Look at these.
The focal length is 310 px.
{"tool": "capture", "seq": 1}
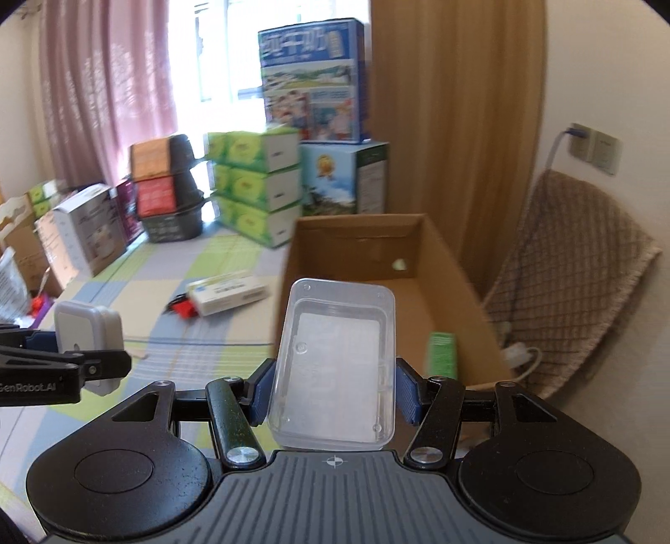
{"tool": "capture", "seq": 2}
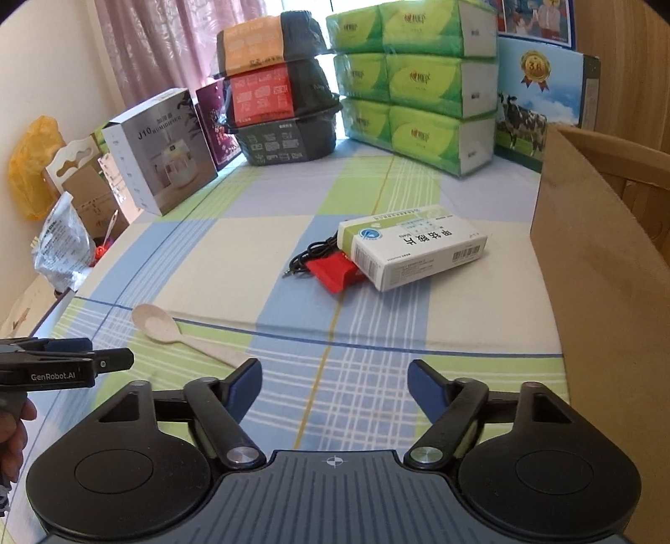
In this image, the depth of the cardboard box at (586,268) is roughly 6 inches.
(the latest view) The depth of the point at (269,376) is 9 inches.
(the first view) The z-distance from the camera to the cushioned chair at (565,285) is 23 inches.
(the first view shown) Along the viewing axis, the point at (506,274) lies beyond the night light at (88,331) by 26 inches.
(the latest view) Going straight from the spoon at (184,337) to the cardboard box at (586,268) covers 13 inches.
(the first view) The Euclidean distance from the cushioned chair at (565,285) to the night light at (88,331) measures 32 inches.
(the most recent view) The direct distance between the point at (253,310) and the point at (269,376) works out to 3 inches.
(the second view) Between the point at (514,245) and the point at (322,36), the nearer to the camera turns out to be the point at (514,245).
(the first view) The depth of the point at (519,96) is 24 inches.
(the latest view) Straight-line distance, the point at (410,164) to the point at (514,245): 9 inches.
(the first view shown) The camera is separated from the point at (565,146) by 23 inches.
